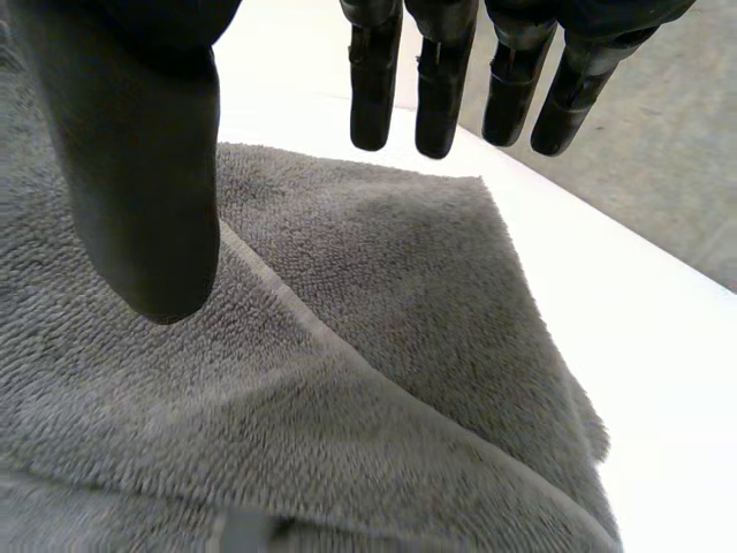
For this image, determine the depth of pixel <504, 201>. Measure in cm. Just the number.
56.6
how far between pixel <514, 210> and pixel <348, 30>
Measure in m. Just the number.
0.435
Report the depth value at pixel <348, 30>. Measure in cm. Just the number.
74.7
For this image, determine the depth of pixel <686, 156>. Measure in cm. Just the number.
56.6
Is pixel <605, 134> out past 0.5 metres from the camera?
yes
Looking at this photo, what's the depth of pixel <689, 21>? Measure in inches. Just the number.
21.8
